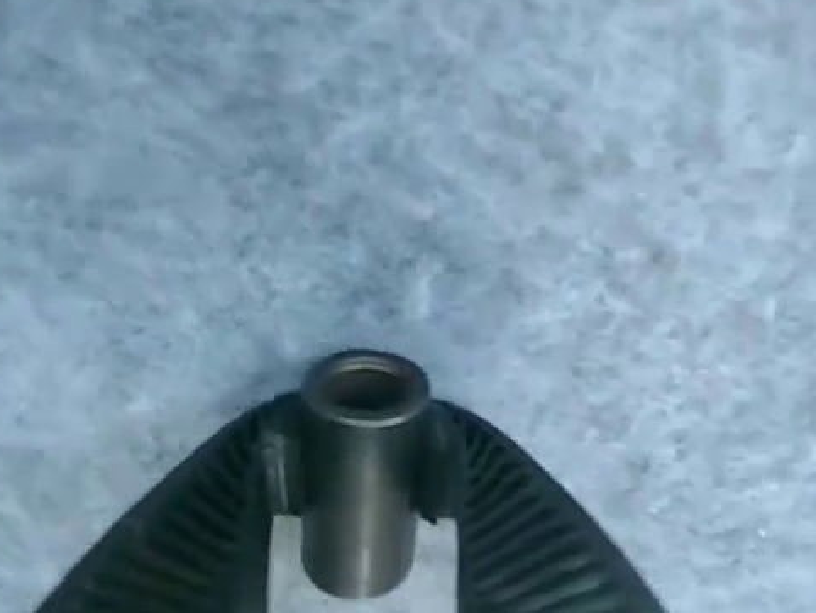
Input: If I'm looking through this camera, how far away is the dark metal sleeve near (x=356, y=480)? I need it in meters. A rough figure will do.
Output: 0.11 meters
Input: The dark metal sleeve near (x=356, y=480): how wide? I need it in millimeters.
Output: 17 millimeters
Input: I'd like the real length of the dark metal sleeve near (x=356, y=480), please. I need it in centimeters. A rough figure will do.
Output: 4 centimeters
